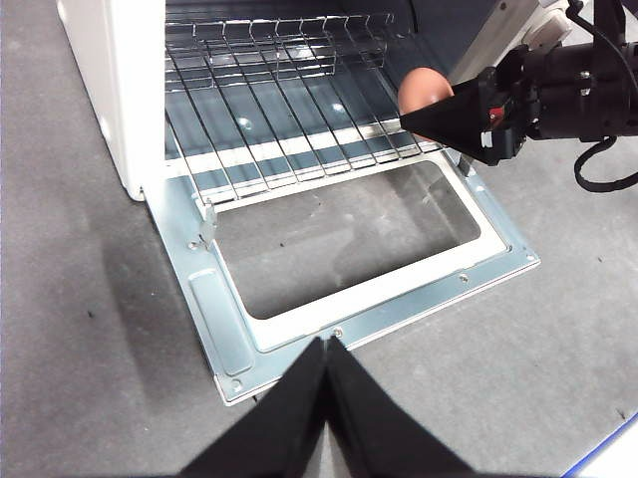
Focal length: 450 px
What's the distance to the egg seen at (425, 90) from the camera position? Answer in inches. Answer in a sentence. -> I'd say 15 inches.
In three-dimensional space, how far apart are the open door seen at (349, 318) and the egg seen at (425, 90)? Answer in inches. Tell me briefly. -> 8 inches or so.
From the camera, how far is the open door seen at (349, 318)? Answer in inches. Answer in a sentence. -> The open door seen at (349, 318) sits about 14 inches away.
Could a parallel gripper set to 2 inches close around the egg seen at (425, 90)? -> yes
